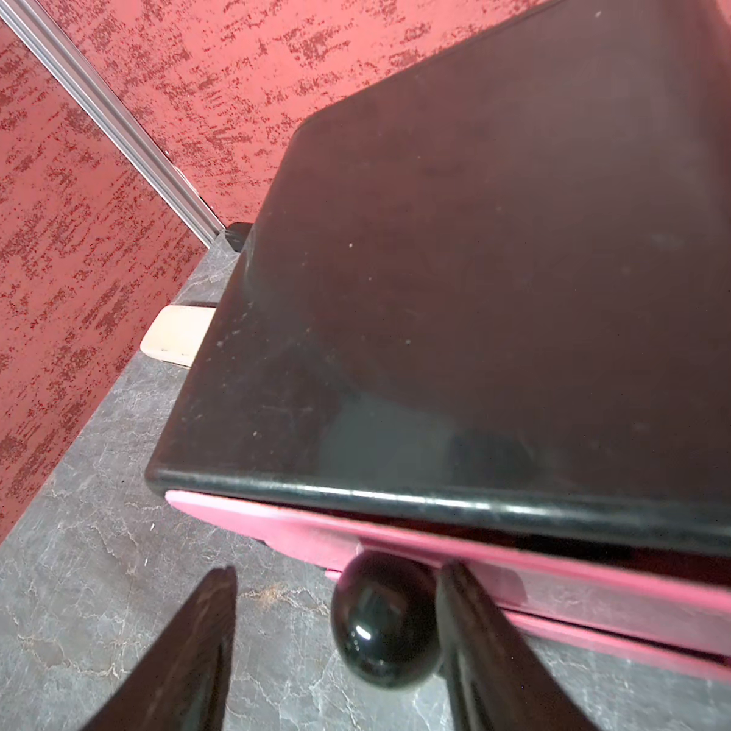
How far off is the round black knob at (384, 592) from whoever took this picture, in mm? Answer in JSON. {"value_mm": 99}
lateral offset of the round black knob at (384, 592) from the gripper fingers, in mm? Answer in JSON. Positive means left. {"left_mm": -13}
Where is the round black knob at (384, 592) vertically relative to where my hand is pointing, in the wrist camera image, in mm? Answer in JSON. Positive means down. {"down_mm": 4}
